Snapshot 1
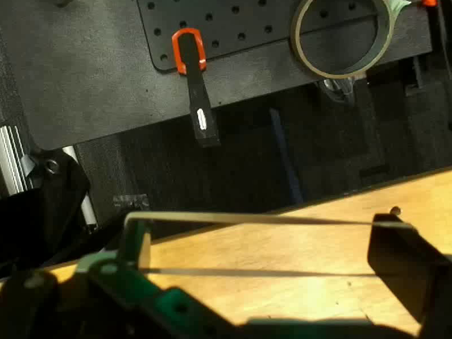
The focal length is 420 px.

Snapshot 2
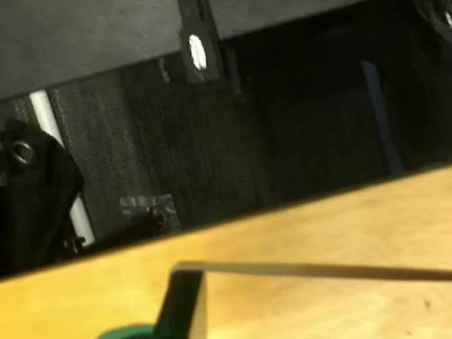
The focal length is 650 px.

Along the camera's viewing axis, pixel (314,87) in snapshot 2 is 1311 millimetres out.
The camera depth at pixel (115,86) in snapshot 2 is 1381 millimetres.
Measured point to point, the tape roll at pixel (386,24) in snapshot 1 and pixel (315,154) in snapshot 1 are 960 millimetres apart.
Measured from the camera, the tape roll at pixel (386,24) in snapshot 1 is 388 millimetres away.
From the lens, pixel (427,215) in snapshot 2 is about 399 millimetres away.
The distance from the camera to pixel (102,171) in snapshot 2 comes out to 1411 millimetres.
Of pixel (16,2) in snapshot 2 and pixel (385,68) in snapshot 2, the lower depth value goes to pixel (16,2) in snapshot 2.
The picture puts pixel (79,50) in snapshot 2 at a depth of 438 millimetres.
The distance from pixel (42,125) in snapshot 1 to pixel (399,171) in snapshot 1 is 1175 millimetres.
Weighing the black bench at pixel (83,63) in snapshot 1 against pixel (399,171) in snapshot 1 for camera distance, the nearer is the black bench at pixel (83,63) in snapshot 1.
